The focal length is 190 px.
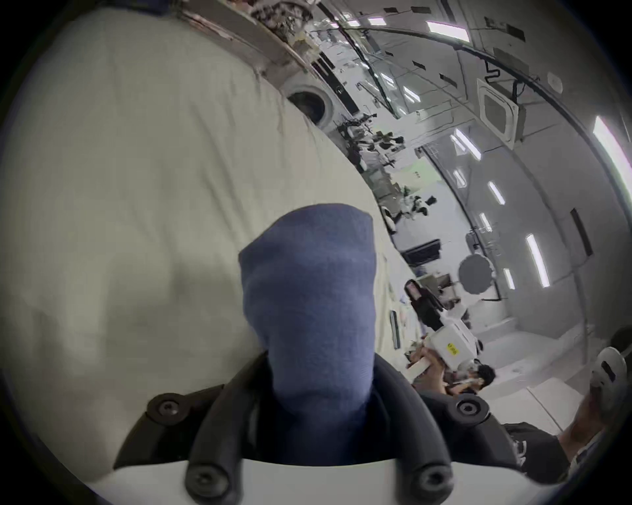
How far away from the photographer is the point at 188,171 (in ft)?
0.632

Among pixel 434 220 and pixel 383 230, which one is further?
pixel 434 220

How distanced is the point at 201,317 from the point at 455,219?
20.594 feet

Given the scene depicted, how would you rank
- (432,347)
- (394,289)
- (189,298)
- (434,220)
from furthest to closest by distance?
(434,220), (394,289), (432,347), (189,298)

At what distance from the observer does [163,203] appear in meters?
0.156

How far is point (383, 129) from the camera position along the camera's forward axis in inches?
222.15

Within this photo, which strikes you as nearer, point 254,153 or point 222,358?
point 222,358

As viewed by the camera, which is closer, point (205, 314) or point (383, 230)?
point (205, 314)

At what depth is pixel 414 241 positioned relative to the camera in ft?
15.762

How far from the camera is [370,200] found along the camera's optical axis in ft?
3.844

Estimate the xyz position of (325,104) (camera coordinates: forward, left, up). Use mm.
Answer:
(1147, -70, 1150)

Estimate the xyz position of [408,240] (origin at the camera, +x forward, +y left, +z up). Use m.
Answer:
(4.852, -2.590, 0.363)

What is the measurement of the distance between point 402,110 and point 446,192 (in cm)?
396.2

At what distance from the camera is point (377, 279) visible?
69.9cm

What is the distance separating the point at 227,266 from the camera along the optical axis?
0.212 metres

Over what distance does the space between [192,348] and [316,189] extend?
18.83 inches

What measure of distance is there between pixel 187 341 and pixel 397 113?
8.659m

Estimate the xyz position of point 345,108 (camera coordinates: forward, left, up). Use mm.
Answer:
(1192, -232, 1150)

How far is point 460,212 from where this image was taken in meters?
4.594

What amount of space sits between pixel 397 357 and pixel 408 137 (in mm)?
7383

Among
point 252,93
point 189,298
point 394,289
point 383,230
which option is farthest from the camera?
point 383,230

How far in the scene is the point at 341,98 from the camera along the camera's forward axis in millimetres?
1104

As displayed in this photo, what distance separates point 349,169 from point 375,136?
16.577ft
